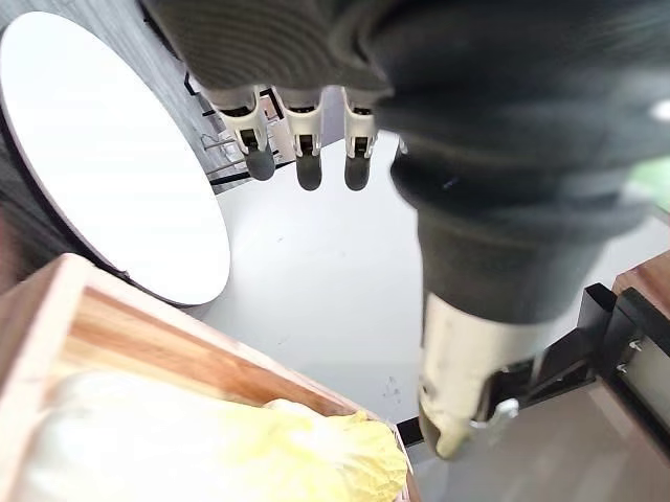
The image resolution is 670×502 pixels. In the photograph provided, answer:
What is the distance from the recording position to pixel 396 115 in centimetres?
6.8

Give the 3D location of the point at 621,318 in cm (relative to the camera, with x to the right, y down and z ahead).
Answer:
(31.6, 6.6, 36.0)

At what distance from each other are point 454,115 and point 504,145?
1.1cm

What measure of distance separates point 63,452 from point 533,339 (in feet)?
0.555

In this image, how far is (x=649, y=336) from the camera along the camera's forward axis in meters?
0.327

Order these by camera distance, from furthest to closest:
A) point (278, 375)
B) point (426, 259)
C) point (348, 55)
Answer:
1. point (278, 375)
2. point (426, 259)
3. point (348, 55)

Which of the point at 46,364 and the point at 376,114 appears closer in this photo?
the point at 376,114

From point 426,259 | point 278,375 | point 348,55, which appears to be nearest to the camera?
point 348,55

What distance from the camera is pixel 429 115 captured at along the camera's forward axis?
0.063 m

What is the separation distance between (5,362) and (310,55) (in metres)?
0.165

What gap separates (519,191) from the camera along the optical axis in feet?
0.215

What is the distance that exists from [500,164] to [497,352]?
2.61 inches

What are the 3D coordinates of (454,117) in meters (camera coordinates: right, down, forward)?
(0.022, -0.028, 0.061)

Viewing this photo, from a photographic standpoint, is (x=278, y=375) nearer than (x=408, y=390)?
Yes

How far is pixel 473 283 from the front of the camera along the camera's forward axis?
0.083m

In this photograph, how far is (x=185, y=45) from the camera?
0.233 ft

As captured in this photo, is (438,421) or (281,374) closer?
(438,421)

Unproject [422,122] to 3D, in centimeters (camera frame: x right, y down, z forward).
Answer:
(1.6, -2.8, 6.5)

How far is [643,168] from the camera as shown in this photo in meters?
0.063

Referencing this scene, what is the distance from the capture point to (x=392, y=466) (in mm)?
339

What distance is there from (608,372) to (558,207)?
1.694 ft

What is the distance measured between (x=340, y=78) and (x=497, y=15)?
0.120 ft

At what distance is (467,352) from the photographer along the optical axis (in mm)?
112
